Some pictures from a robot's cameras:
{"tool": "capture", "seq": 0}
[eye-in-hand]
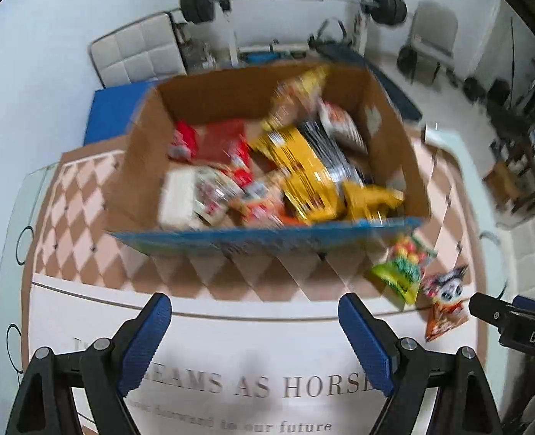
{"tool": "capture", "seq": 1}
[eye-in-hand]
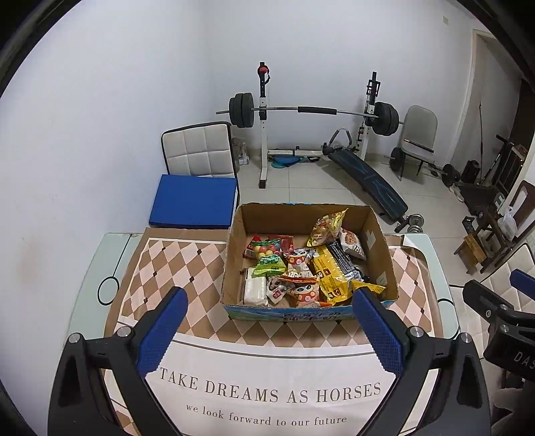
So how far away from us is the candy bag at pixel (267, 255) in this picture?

42.9 cm.

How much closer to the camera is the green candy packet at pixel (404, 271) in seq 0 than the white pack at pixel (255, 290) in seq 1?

15.6 cm.

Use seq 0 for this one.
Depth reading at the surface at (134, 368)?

6.3 cm.

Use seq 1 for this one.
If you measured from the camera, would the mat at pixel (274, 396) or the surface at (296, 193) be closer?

The mat at pixel (274, 396).

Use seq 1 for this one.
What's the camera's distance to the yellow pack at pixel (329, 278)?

40.6 cm.

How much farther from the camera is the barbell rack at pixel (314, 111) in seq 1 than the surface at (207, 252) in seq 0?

114.3 cm.

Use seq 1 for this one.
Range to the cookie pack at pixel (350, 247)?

43.6 cm.

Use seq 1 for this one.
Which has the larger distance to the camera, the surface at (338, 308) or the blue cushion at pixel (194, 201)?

The blue cushion at pixel (194, 201).

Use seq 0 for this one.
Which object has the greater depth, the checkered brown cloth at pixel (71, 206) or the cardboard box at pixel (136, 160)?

The checkered brown cloth.

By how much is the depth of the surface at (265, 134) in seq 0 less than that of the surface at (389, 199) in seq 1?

111.7 cm.

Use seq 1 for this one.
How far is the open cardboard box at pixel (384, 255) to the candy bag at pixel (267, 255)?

24.7 cm.

